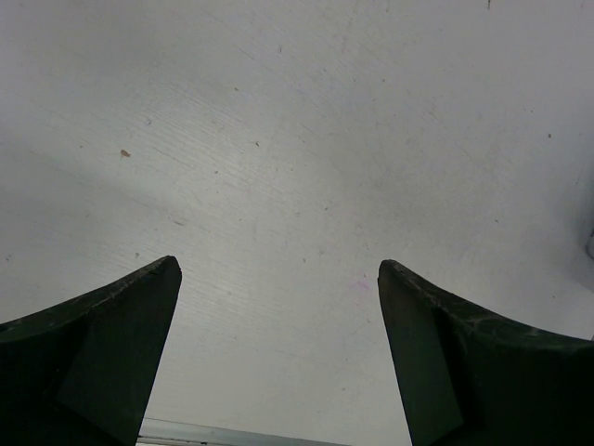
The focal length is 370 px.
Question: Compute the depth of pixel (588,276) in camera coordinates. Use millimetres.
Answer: About 620 millimetres

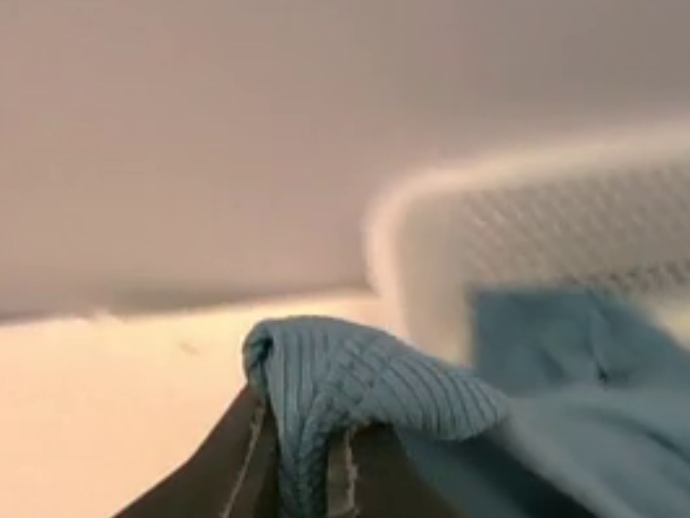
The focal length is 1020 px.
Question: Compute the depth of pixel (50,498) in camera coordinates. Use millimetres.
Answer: About 533 millimetres

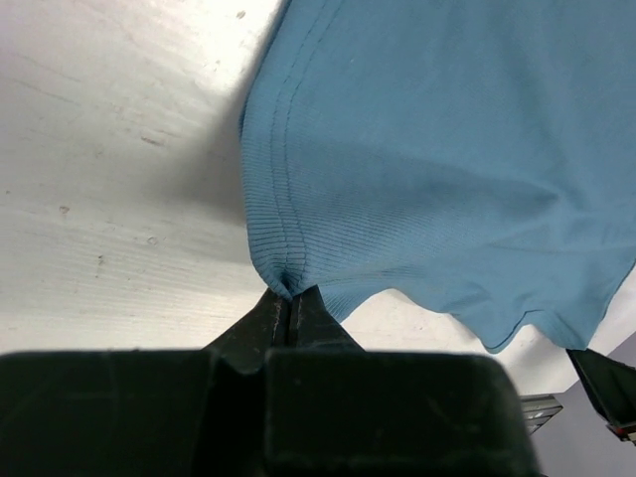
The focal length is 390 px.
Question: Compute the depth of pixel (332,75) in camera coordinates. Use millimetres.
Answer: About 155 millimetres

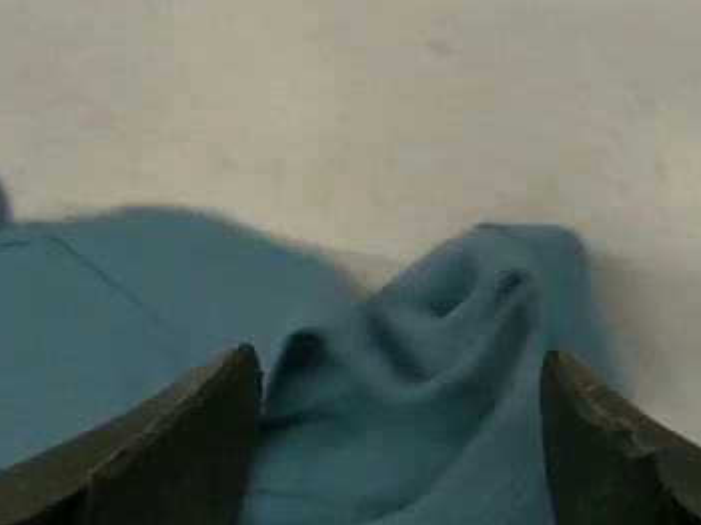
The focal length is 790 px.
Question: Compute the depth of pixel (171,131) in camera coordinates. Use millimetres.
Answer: About 376 millimetres

